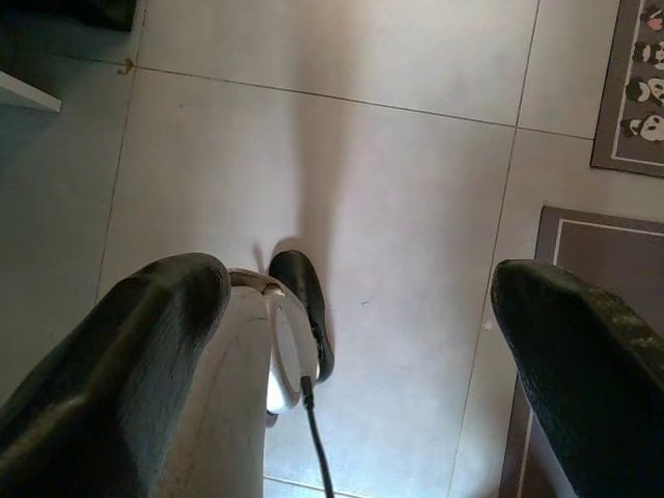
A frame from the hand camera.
From where the picture was taken, the spot at (615, 322) is about 0.066 metres away.
In camera coordinates, the spot at (316, 117) has a depth of 0.614 metres.
From where the picture was taken, the spot at (488, 377) is about 0.624 metres away.
The depth of the spot at (245, 188) is 0.626 metres.
Going straight from the spot at (615, 322) to the spot at (446, 172) covers 0.571 metres.
Of the spot at (573, 296) and the spot at (446, 172), the shallower in depth is the spot at (573, 296).
The distance from the camera to the spot at (556, 278) is 0.080 metres.
